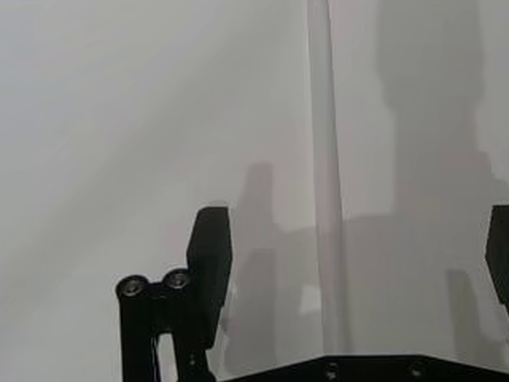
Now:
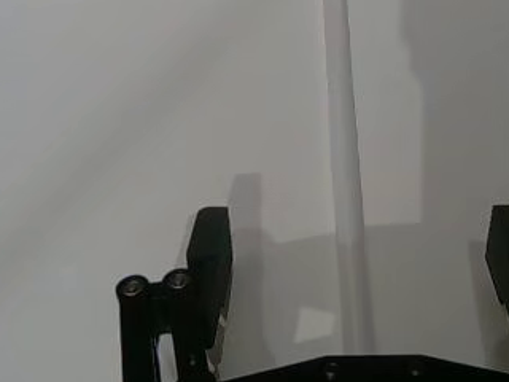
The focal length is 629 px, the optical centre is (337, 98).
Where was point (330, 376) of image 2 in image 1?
on the gripper
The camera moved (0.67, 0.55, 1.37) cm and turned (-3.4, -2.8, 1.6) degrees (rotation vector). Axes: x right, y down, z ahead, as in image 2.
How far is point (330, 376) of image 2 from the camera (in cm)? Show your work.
Match in image 1: it moves with the camera, so can't triangulate
Estimated depth ≈ 12.1 cm
